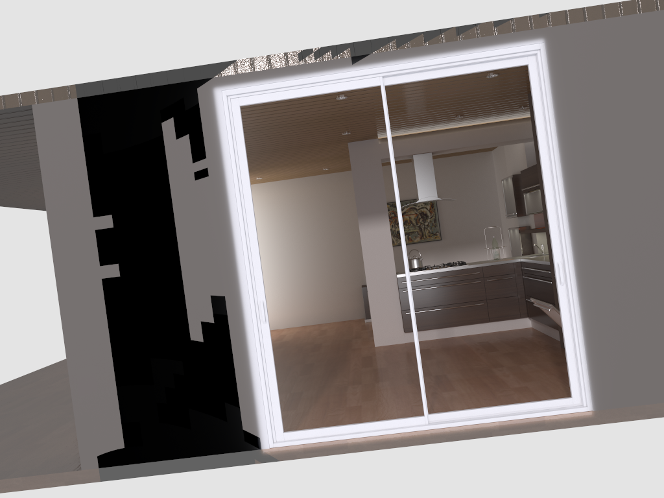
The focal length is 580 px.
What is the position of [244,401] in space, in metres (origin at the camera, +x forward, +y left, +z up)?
(4.15, 0.63, -1.10)

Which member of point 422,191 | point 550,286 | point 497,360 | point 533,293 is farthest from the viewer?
point 422,191

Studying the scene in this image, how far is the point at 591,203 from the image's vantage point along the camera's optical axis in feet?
13.2

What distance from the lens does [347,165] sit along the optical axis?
380 inches

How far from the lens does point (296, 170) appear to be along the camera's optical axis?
31.0ft

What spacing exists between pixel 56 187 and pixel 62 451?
2203 millimetres

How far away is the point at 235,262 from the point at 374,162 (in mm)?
3804

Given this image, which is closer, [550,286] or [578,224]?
[578,224]

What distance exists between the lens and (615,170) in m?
4.00

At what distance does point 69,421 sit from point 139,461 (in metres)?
1.99

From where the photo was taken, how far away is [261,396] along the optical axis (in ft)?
13.6

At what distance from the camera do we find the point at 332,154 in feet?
27.2

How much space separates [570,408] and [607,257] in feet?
3.58

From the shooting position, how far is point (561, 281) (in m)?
4.06

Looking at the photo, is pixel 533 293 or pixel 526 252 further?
pixel 526 252

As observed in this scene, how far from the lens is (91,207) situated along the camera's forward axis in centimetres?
419

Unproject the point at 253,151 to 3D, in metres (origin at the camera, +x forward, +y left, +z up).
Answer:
(7.24, 0.99, 1.23)

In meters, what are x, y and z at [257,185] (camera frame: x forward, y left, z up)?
(10.56, 1.38, 1.17)

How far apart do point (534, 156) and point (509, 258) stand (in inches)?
57.4

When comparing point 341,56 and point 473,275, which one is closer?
point 341,56

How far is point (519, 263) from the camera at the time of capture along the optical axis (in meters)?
7.36

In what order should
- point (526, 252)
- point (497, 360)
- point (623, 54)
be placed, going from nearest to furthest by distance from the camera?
point (623, 54), point (497, 360), point (526, 252)

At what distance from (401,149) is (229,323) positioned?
4.16 m
